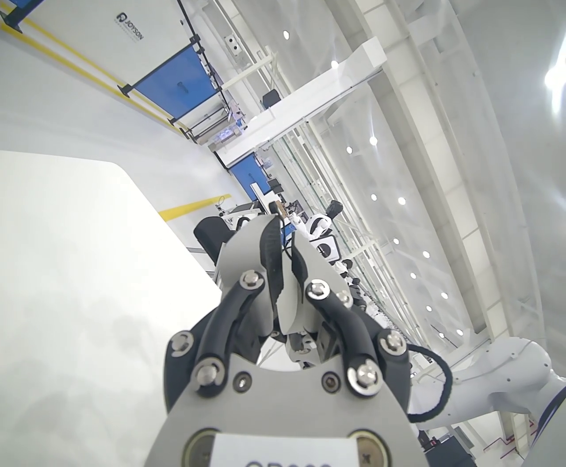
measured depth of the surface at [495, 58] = 1.98 m
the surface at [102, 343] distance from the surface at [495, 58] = 3.64 m
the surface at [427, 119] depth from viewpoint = 3.14 m
